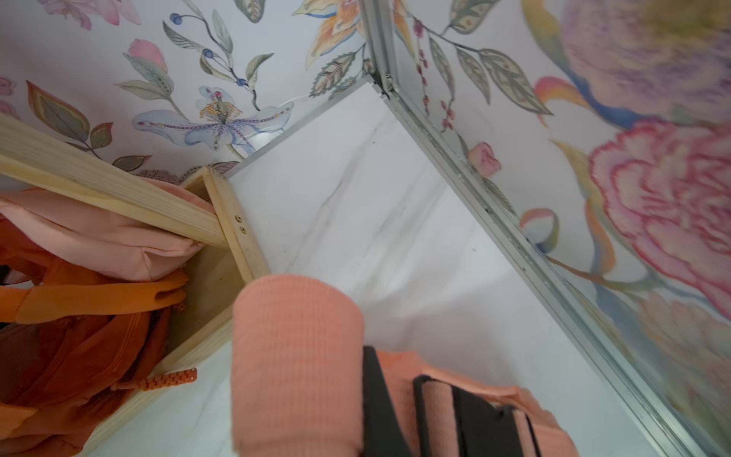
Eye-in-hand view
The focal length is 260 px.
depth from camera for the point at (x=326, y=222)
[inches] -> It's about 15.0 inches away.
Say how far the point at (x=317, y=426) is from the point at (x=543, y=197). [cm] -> ~31.4 centimetres
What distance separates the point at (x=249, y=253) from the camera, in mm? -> The depth is 357 millimetres.
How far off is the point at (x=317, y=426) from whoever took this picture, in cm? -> Around 6.2 centimetres.
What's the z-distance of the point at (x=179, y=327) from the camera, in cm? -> I'd estimate 38.2 centimetres.
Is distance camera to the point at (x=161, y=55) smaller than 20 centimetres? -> no
